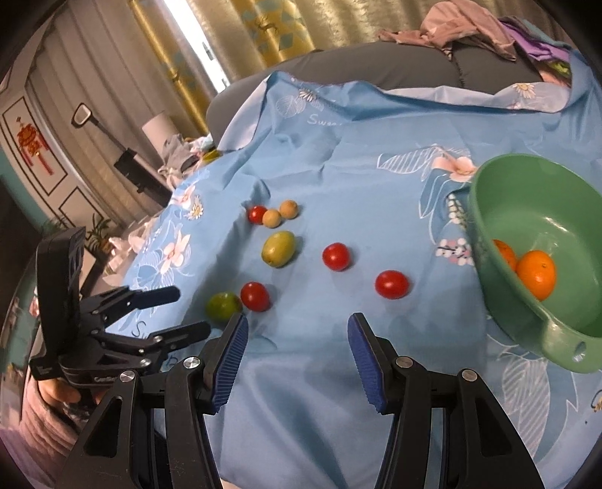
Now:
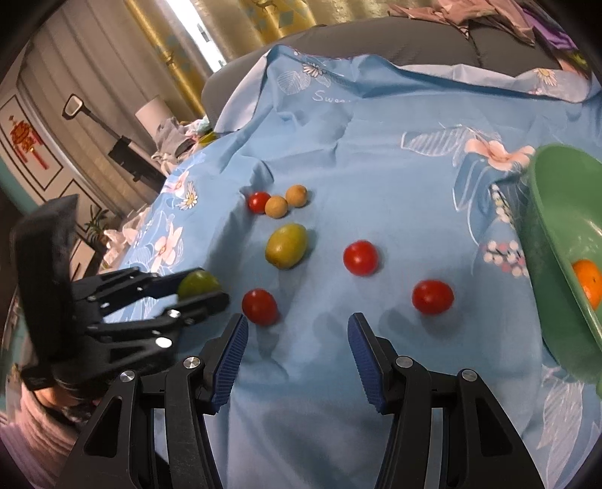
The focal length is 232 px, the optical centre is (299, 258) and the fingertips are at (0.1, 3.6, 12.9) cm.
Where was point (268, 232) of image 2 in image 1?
[264, 238]
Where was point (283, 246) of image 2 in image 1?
[276, 248]
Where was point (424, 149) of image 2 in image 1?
[397, 168]
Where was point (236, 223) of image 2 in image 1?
[238, 231]
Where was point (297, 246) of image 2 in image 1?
[287, 249]
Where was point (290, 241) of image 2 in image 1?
[281, 244]
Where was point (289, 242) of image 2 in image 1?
[280, 245]
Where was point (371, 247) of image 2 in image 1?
[345, 247]
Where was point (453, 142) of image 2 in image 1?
[422, 161]
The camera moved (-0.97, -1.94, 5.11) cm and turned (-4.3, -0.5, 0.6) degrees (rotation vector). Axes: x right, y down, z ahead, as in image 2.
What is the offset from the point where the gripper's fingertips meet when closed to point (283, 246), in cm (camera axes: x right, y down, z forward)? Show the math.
Match in image 1: (276, 248)
Lens distortion: small
Corrected for the turn = (276, 248) rotated by (4.3, 0.5, -0.6) degrees = (278, 231)
Parallax in y = 231 - 246 = -15 px
Pixels from centre = 231 - 258 = -27 px
Depth = (focal length * move down - pixels from centre * move ahead) / parallax = (232 * (-1.94) - (-27) * 5.11) / (-15) = (-450.08 - (-137.97)) / (-15) = -312.11 / (-15) = 20.8 cm
Right of the camera = (x - centre x) * depth / focal length = (283 - 299) * 20.8 / 232 = -1.4 cm
Down from the camera = (y - centre y) * depth / focal length = (246 - 258) * 20.8 / 232 = -1.1 cm
Offset = (right, down, depth) - fingertips = (-1.4, -1.1, 20.8) - (0.1, 3.6, 12.9) = (-1.5, -4.7, 7.9) cm
Is that point where the fingertips would close? no
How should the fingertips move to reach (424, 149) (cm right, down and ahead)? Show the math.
Match in image 1: (397, 168)
Lens distortion: too large to triangulate
Estimated depth: about 22.1 cm
Right of the camera: about 14.5 cm
Down from the camera: about -12.7 cm
Offset = (right, down, depth) - fingertips = (14.5, -12.7, 22.1) - (0.1, 3.6, 12.9) = (14.4, -16.3, 9.2) cm
Is that point where the fingertips would close? no
